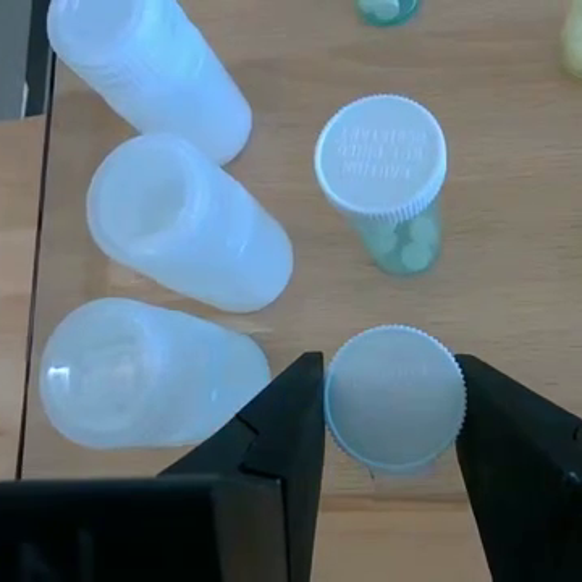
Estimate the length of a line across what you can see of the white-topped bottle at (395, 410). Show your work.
Real size ≈ 2.7 cm
Edges: (395, 325), (395, 474)
Size in the image = 474 − 325 = 149 px
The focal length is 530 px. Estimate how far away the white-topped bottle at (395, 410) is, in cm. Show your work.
Depth = focal length × real size / size in the image = 530 × 2.7 / 149 = 9.6 cm
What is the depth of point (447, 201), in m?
0.163
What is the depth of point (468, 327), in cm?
15.5
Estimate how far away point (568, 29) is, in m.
0.153
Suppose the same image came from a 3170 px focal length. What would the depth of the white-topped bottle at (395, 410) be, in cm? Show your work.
Depth = focal length × real size / size in the image = 3170 × 2.7 / 149 = 57.4 cm
